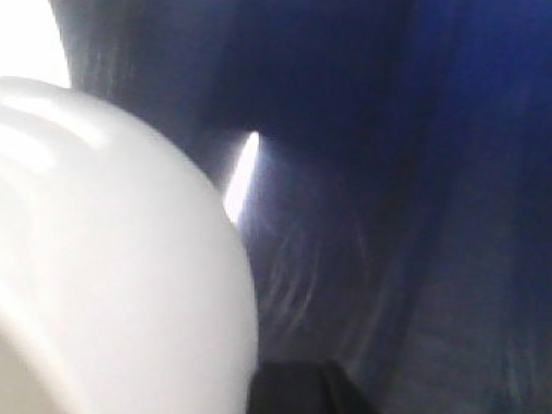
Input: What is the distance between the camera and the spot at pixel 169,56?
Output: About 0.425 meters
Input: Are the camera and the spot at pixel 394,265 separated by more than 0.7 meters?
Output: Nope
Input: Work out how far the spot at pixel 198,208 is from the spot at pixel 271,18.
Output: About 0.337 meters
